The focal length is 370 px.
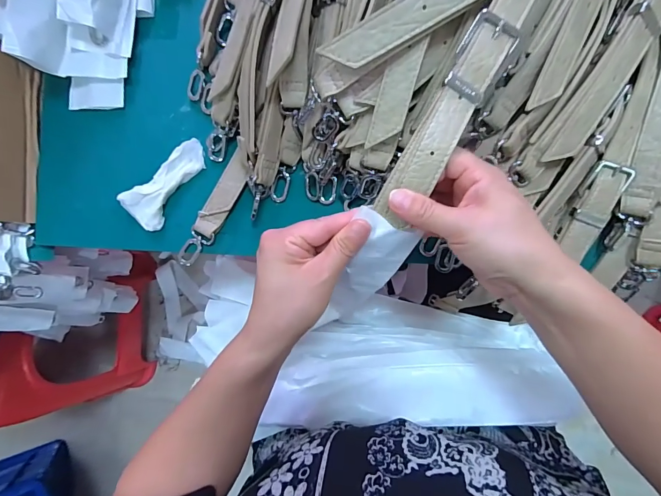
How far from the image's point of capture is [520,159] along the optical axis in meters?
0.287

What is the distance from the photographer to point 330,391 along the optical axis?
0.397 meters

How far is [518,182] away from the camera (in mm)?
297

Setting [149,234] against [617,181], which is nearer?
[617,181]

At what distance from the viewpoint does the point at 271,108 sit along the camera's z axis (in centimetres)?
32.0

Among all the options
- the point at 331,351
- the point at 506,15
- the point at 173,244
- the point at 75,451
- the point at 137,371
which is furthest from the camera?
the point at 75,451

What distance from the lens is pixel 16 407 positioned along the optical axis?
0.754 metres

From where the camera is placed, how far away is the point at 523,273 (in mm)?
224

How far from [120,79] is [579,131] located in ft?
1.357

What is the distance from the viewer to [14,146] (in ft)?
1.230

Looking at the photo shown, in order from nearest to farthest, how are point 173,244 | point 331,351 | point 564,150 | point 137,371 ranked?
point 564,150 → point 173,244 → point 331,351 → point 137,371

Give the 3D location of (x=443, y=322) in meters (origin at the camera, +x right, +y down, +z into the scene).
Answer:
(0.134, 0.088, 0.440)

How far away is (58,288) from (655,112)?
68.4 centimetres

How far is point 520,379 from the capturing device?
394 mm

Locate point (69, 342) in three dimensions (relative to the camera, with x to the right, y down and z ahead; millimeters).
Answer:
(-739, 269, 1059)

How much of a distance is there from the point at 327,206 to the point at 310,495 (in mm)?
234

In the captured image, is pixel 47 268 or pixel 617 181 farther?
pixel 47 268

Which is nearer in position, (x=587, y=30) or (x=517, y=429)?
(x=587, y=30)

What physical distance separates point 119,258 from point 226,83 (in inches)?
24.54

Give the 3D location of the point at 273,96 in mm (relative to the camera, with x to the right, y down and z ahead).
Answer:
(-49, -130, 320)

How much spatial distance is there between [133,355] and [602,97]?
1.163 metres

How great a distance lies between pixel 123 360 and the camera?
102.1 cm

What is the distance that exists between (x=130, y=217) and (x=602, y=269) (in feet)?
1.475
